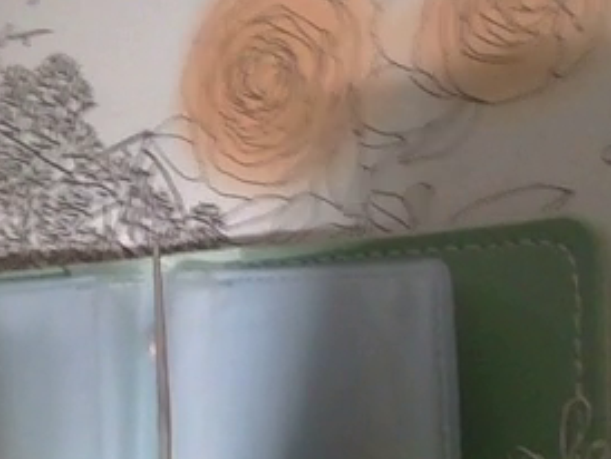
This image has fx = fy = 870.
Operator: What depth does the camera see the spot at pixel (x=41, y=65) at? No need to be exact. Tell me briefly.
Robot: 192 millimetres, roughly.
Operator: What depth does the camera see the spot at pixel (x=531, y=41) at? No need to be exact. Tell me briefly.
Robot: 133 millimetres, roughly.
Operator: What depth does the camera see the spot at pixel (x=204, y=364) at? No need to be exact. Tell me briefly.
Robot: 157 millimetres, roughly.
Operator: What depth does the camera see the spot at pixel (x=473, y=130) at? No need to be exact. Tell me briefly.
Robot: 135 millimetres, roughly.
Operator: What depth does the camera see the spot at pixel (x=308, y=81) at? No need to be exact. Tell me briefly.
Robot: 152 millimetres, roughly.
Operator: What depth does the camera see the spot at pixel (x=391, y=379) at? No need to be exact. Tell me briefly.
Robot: 137 millimetres, roughly.
